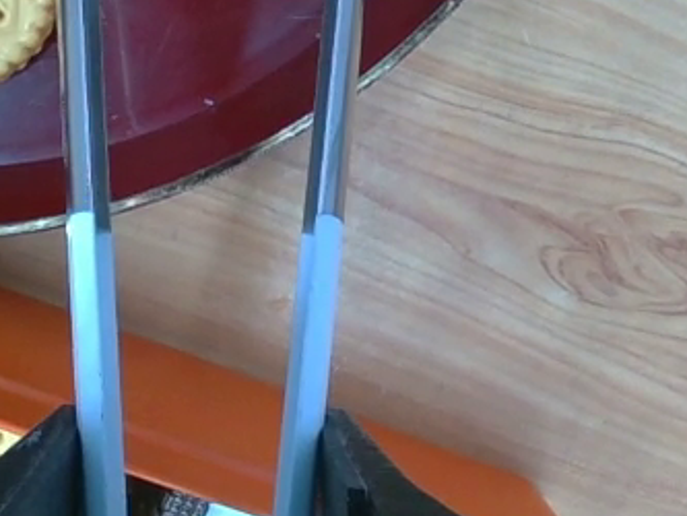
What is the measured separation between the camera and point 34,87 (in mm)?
195

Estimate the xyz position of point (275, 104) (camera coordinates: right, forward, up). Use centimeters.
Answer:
(-1.5, 19.3, 3.3)

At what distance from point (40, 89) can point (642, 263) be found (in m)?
0.156

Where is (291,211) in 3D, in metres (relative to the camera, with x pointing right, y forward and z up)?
(-0.013, 0.218, 0.011)

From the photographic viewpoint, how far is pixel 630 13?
21.9 centimetres

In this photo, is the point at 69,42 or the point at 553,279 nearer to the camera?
the point at 69,42

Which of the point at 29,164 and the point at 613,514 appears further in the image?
the point at 613,514

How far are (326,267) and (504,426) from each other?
12.9 centimetres

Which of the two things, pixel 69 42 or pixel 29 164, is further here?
pixel 29 164

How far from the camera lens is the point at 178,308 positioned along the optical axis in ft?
0.725

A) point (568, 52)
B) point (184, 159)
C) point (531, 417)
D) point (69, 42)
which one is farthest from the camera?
point (531, 417)

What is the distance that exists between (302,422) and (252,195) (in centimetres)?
9.6

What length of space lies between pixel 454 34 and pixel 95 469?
0.136 metres

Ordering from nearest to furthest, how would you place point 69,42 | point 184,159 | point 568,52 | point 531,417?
1. point 69,42
2. point 184,159
3. point 568,52
4. point 531,417

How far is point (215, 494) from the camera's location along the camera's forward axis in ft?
0.554

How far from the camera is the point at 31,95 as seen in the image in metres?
0.195

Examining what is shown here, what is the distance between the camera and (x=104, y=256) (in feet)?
0.420

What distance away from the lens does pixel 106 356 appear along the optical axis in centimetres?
12.6

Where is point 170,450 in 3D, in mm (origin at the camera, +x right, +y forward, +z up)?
(-35, 176, -39)

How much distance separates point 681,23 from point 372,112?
75 millimetres

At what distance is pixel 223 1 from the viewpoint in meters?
0.199

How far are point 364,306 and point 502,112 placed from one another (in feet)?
0.190

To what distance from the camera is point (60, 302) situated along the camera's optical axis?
21.6cm
